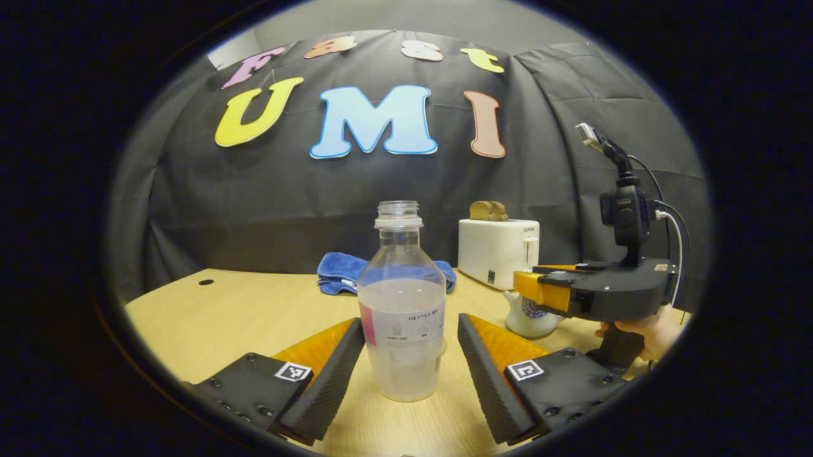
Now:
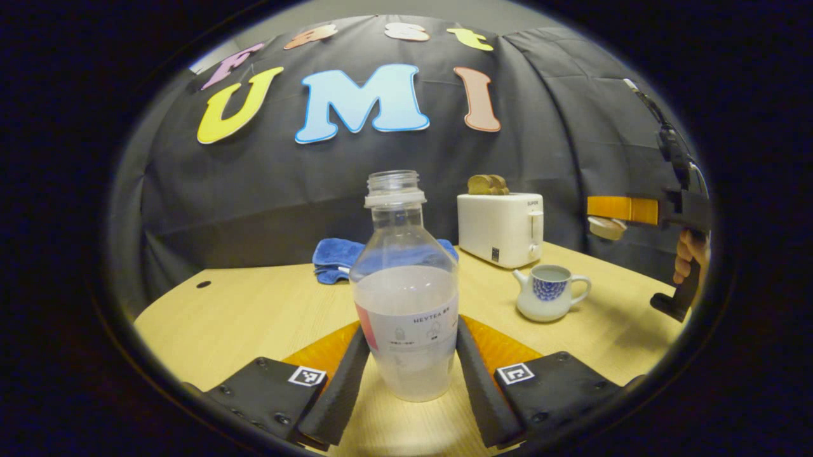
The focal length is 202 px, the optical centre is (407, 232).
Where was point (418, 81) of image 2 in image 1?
[429, 104]
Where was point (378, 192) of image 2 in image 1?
[386, 216]
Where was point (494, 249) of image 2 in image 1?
[490, 271]
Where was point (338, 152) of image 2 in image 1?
[350, 170]
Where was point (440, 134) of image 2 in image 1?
[447, 157]
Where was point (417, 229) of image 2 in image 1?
[415, 248]
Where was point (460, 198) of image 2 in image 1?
[461, 222]
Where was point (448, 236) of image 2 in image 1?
[447, 258]
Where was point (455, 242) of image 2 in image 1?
[454, 264]
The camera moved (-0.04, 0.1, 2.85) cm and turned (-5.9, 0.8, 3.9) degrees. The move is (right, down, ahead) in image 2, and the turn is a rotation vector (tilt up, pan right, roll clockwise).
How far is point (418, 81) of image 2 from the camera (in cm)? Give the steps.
Same point in image 1: (429, 104)
Lens distortion: too large to triangulate
Depth by eye ~ 47.6 cm
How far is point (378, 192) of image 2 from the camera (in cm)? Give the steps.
Same point in image 1: (386, 216)
Lens distortion: small
Without the rotation = (386, 216) rotated by (5.9, -0.8, -3.9) degrees = (381, 196)
Parallax in y = 196 - 192 = 4 px, too small to triangulate
Depth by eye ~ 10.0 cm
